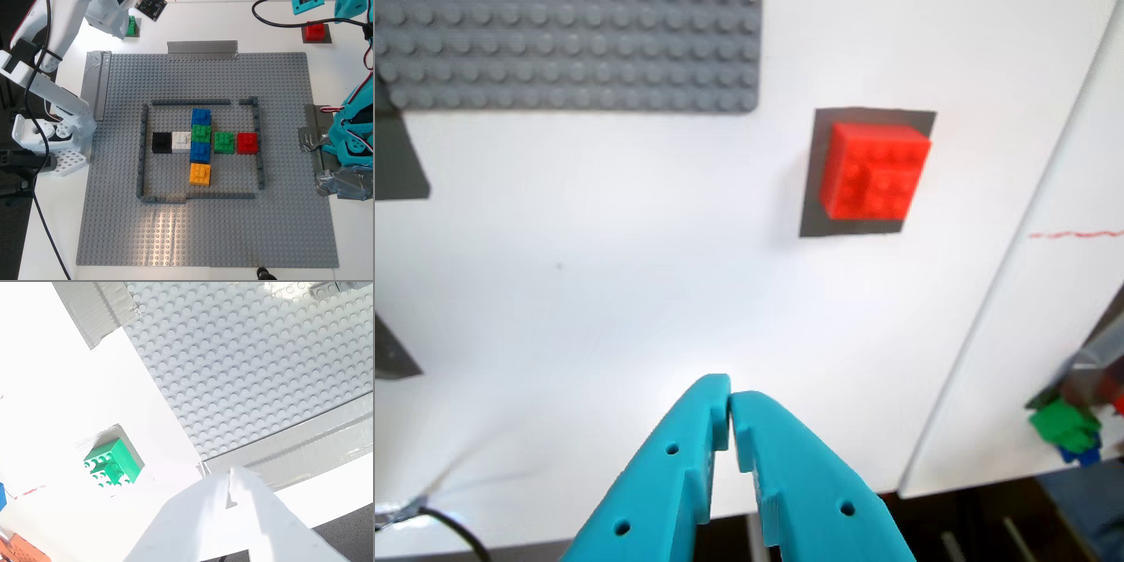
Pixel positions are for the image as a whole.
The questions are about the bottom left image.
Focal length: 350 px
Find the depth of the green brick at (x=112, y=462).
about 24.7 cm
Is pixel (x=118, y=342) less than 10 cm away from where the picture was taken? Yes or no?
no
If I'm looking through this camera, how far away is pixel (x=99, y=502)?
about 29.6 cm
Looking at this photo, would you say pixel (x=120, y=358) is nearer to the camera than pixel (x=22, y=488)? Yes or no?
yes
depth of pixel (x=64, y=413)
about 26.2 cm
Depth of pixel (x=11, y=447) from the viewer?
about 29.3 cm
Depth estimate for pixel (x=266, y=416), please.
about 22.9 cm
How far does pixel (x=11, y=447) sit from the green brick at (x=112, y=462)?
about 12.8 cm
